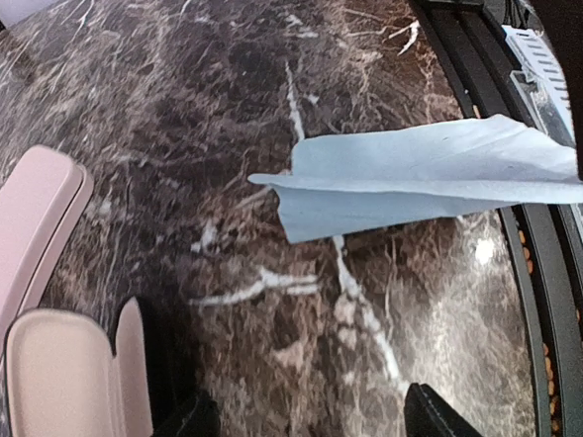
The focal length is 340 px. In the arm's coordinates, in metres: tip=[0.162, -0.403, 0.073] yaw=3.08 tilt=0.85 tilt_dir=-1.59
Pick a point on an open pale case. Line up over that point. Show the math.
Open pale case: at (56, 384)
Where the gripper would land: (318, 394)
Offset right in the picture ~ -0.130 m
Offset up in the picture ~ -0.008 m (measured in the arm's xy plane; from this camera angle, the point appears above the landing spot)
Picture right, in the arm's axes = (cos(yaw), sin(yaw)) = (cos(3.08), sin(3.08)) = (-0.998, 0.062)
Picture up, in the arm's axes = (-sin(yaw), cos(yaw)) = (-0.062, -0.998)
Move = offset right * picture right + offset up * picture up = -0.130 * (-0.998, 0.062) + (-0.008) * (-0.062, -0.998) = (0.130, 0.000) m
New position = tip + move = (0.162, -0.403) + (0.130, 0.000) = (0.292, -0.403) m
Length of the move = sqrt(0.130**2 + 0.000**2) = 0.130 m
Lined up before the move (within 0.02 m)? 0.130 >= 0.02, so no
